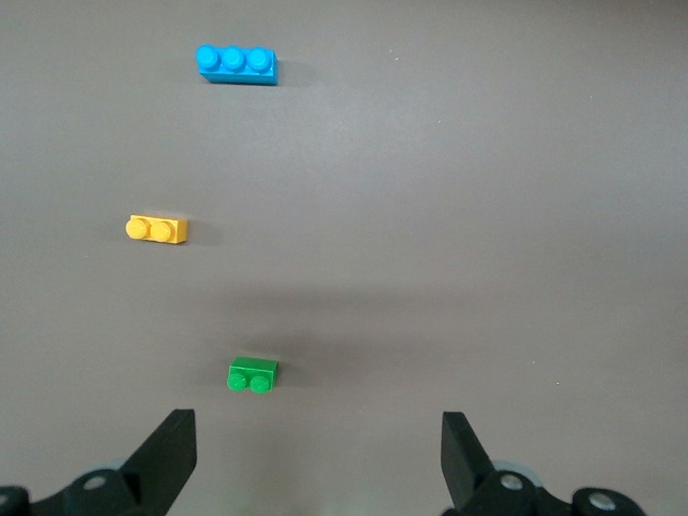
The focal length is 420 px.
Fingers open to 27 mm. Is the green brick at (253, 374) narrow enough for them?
No.

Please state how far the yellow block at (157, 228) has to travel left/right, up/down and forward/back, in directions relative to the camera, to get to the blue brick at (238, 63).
Right 113 mm, up 201 mm, back 29 mm.

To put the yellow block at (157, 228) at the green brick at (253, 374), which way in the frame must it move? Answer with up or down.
Down.

